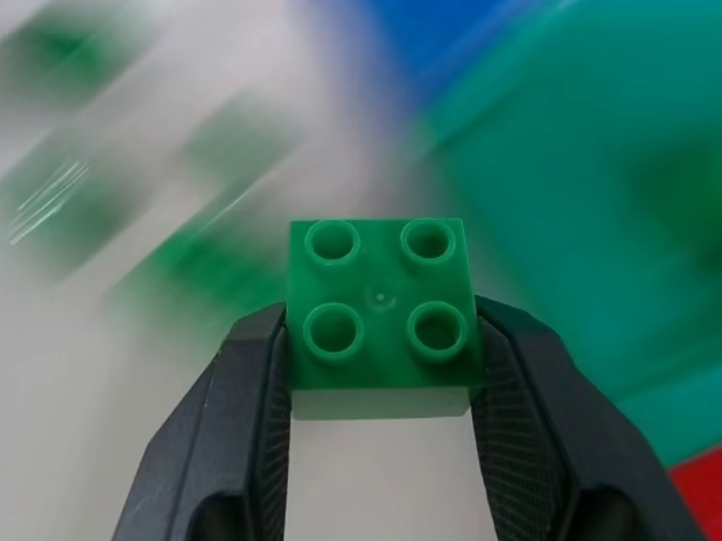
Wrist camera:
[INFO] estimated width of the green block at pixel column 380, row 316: 3.0 cm
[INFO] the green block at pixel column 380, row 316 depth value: 8.7 cm
